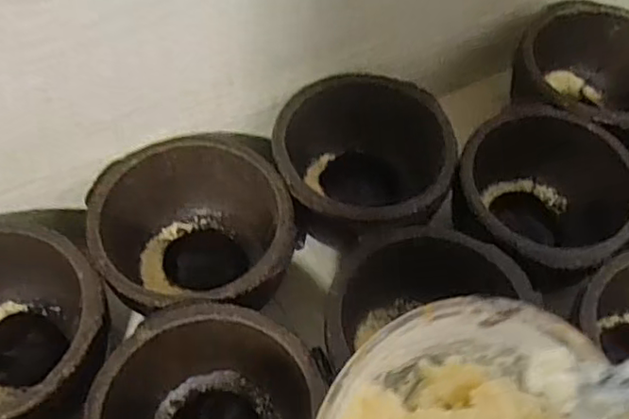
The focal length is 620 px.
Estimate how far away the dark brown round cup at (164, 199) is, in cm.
49.0
